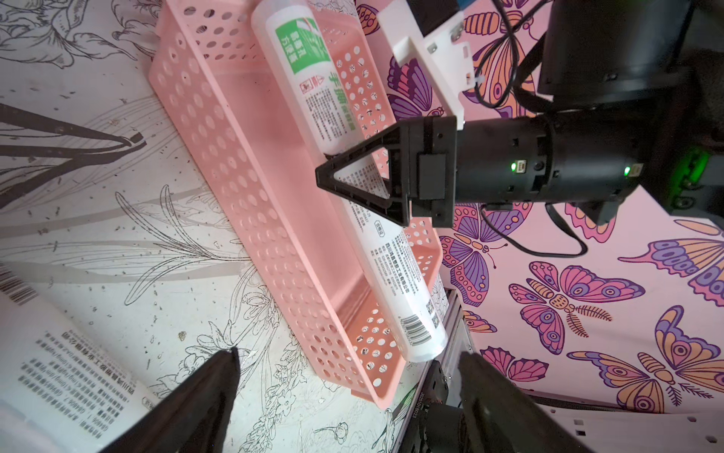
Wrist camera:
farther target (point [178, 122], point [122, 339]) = point [178, 122]
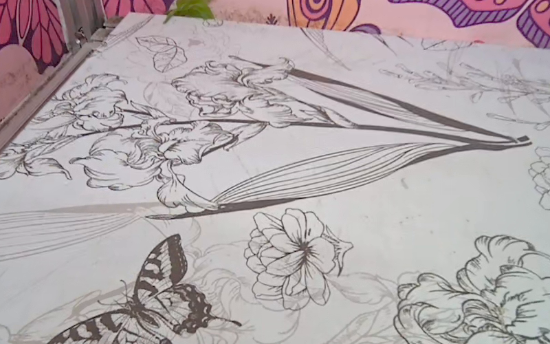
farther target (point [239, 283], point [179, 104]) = point [179, 104]
